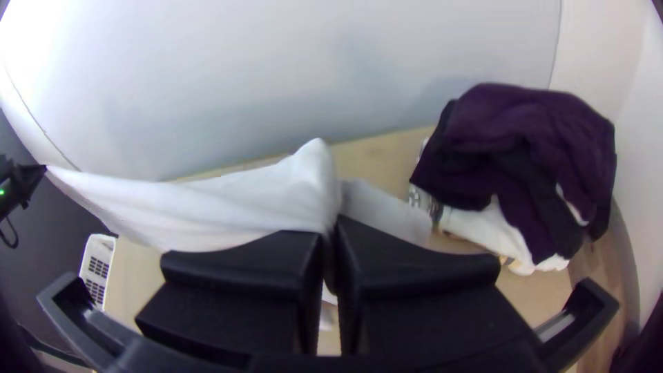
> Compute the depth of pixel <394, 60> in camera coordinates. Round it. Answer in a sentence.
Pixel <394, 60> sits 0.44 meters from the camera.
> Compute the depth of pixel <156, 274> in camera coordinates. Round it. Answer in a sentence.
Pixel <156, 274> sits 0.43 meters from the camera.
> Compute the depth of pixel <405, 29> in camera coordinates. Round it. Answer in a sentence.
Pixel <405, 29> sits 0.39 meters from the camera.
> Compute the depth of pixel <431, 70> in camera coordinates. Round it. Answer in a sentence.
Pixel <431, 70> sits 0.46 meters from the camera.
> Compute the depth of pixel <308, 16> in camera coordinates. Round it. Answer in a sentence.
Pixel <308, 16> sits 0.37 meters from the camera.
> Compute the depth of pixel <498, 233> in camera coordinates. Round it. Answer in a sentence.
Pixel <498, 233> sits 0.25 meters from the camera.
